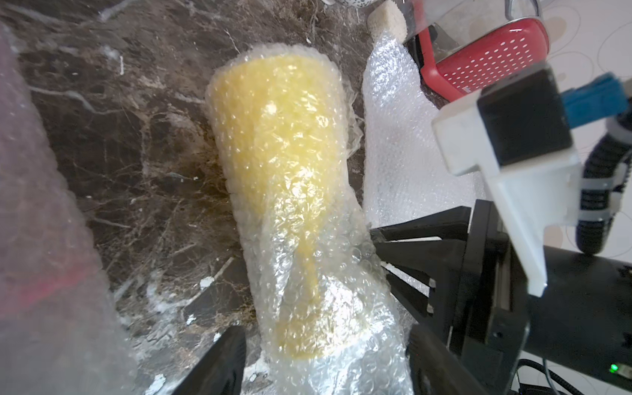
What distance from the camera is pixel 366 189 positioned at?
0.309m

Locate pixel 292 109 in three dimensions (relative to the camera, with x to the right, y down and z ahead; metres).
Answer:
(-0.013, -0.046, 0.141)

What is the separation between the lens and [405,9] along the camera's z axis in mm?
369

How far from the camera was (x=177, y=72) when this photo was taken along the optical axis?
0.627 feet

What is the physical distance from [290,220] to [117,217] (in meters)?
0.104

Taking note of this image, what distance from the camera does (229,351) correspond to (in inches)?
3.25

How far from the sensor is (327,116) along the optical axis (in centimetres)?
15.1

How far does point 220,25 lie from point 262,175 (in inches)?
6.34

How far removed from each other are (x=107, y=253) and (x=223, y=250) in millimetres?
67

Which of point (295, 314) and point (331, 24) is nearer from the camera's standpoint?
point (295, 314)

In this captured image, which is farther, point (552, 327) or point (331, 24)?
point (331, 24)

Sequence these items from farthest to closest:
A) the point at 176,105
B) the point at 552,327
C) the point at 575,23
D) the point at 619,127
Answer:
the point at 575,23, the point at 176,105, the point at 552,327, the point at 619,127

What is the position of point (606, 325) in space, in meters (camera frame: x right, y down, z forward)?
(0.128, 0.053, 0.106)

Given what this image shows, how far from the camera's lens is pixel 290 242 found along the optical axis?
0.143 m

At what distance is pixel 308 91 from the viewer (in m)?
0.144

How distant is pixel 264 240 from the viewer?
0.142 meters

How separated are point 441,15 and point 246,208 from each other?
391 mm

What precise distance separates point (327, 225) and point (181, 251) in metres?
0.102

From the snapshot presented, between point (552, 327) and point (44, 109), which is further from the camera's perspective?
point (44, 109)

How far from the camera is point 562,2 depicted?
1.840 ft

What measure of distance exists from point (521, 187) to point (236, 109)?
0.472ft

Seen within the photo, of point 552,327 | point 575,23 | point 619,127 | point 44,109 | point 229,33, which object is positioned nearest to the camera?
point 619,127

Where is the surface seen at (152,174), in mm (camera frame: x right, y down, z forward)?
(-107, -14, 170)
